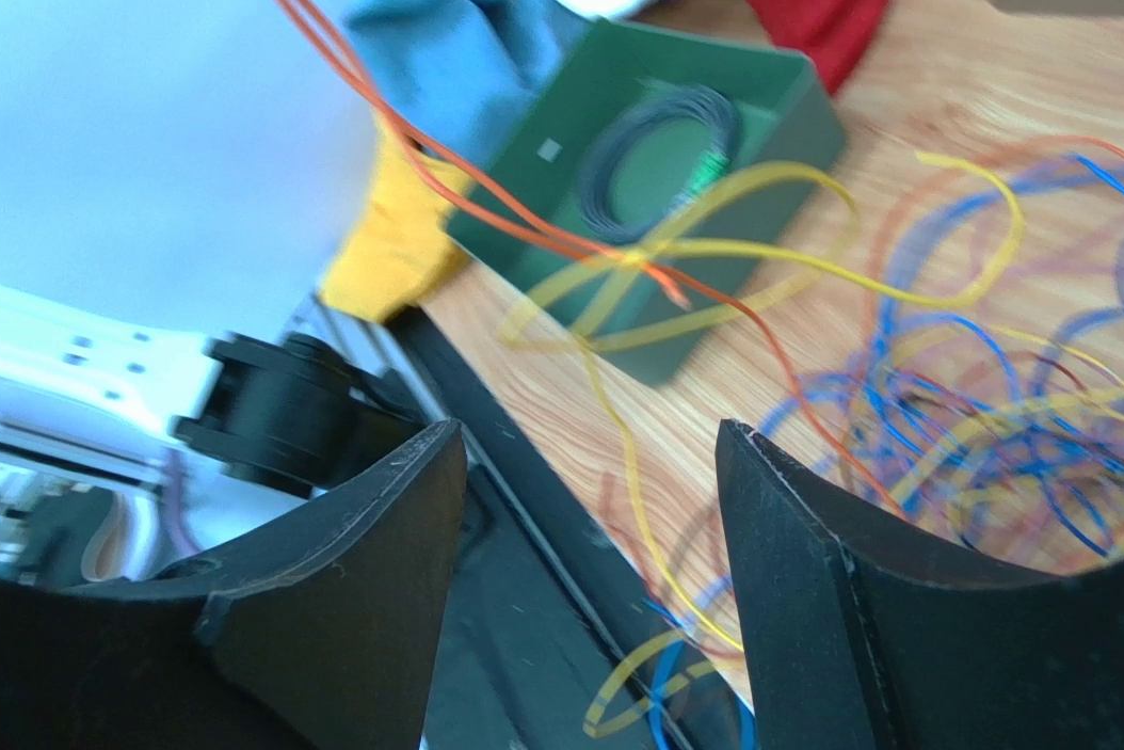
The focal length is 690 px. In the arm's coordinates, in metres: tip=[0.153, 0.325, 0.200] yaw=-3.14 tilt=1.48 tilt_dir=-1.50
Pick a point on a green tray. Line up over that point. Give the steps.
Green tray: pixel (633, 60)
Going straight down, the gripper lands at: (871, 609)
Gap right in the picture ~ -0.070 m
Gap up in the picture ~ 0.380 m
Picture right, in the arm's axes = (cos(yaw), sin(yaw)) = (cos(-3.14), sin(-3.14)) = (-1.000, -0.002)
Picture up, in the arm's axes = (-sin(yaw), cos(yaw)) = (0.002, -1.000)
Move = gap right * picture right + gap up * picture up = -0.070 * (-1.000, -0.002) + 0.380 * (0.002, -1.000) = (0.071, -0.380) m
Goal = tip + move = (0.153, 0.325) + (0.071, -0.380) = (0.224, -0.055) m
Length of the move = sqrt(0.071**2 + (-0.380)**2) = 0.387 m
Lined up before the move (within 0.02 m)? 0.387 >= 0.02, so no
